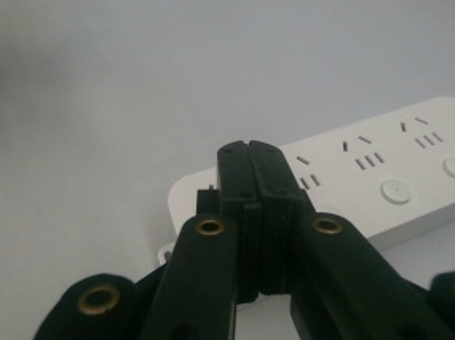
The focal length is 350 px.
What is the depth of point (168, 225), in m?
0.21
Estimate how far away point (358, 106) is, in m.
0.27
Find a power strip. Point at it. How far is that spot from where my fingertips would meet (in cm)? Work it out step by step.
Where the fingertips would meet: pixel (236, 168), depth: about 11.2 cm
Power strip: pixel (404, 170), depth: about 19.0 cm
Forward = object depth - fingertip depth = 19.0 - 11.2 = 7.8 cm
Right of the fingertips: about 9.9 cm
Down from the fingertips: about 0.5 cm
Distance = sqrt(forward^2 + right^2 + down^2) = sqrt(7.8^2 + 9.9^2 + 0.5^2) = 12.6 cm
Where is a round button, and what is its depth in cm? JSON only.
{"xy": [396, 192], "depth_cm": 18.0}
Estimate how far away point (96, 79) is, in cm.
29.2
